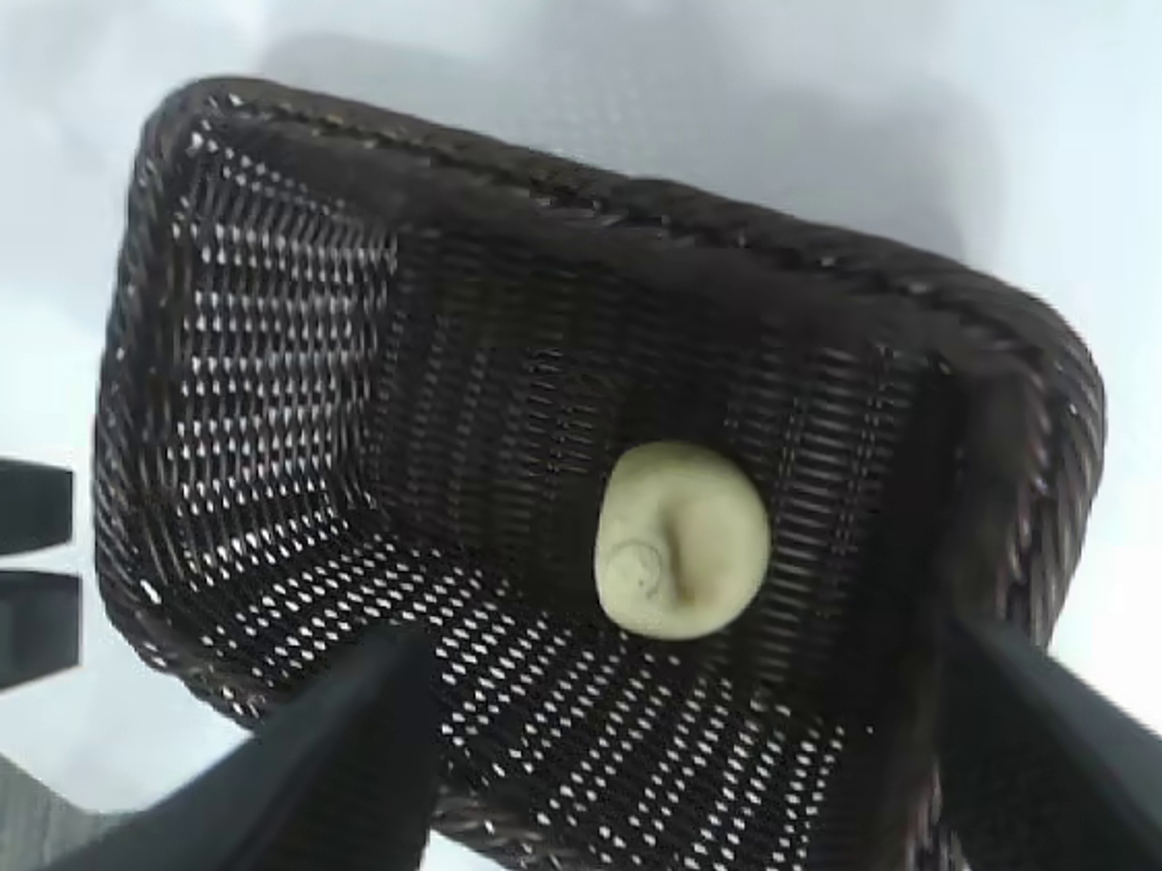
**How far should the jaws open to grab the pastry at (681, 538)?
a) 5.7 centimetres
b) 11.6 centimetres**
a)

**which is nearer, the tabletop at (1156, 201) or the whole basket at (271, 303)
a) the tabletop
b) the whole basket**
a)

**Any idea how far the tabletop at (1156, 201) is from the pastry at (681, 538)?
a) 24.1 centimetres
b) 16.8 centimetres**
b)

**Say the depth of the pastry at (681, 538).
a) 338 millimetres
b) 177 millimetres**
a)

